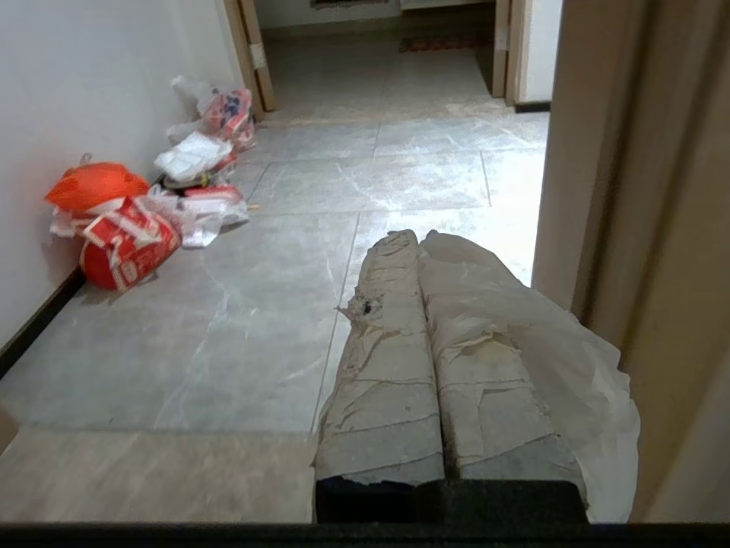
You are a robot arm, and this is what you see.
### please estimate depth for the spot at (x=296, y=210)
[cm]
Close to 159.9 cm.

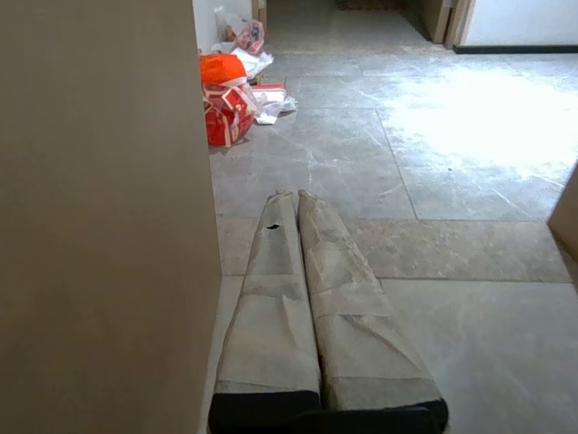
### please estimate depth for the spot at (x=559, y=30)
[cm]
Close to 250.2 cm.

